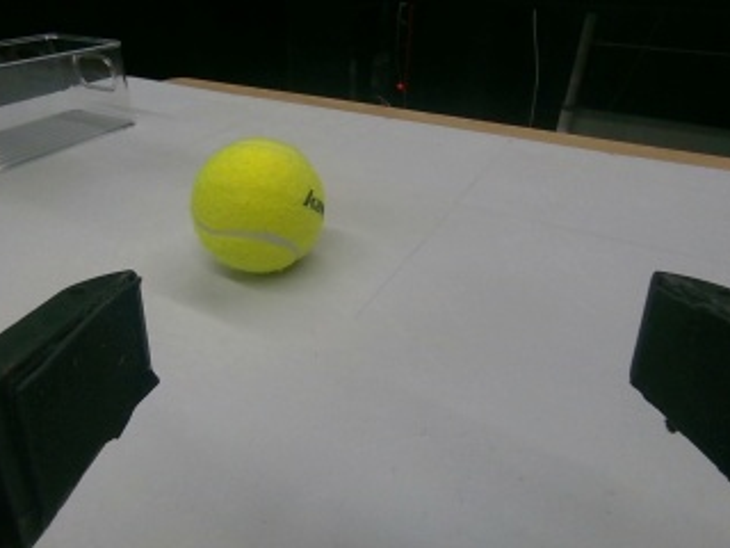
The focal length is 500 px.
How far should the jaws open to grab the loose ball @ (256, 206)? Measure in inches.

2.5

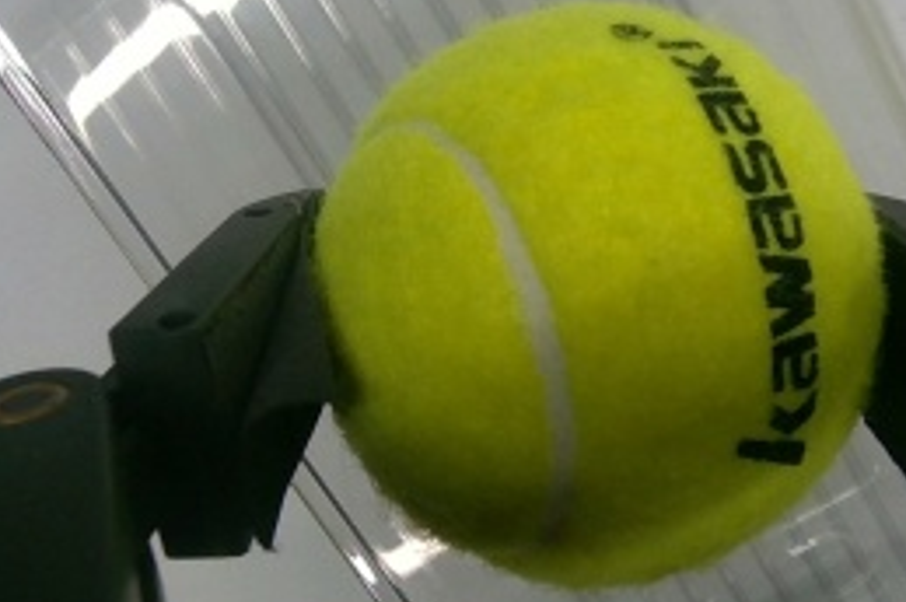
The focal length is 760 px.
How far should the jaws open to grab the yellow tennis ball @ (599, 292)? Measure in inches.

2.0

